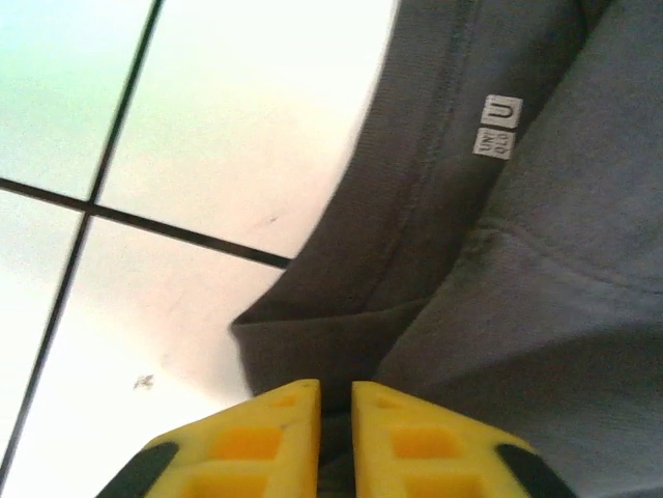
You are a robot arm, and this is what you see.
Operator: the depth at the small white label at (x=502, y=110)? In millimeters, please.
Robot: Looks like 125 mm.
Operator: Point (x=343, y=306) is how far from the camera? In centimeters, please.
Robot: Looks like 12.3 cm.
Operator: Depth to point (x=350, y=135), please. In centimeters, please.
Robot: Roughly 13.0 cm from the viewpoint.
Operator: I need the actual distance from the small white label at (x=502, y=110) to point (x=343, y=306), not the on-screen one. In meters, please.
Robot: ~0.077 m
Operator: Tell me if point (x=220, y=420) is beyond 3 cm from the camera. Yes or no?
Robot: yes
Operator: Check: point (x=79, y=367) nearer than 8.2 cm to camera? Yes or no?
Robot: no
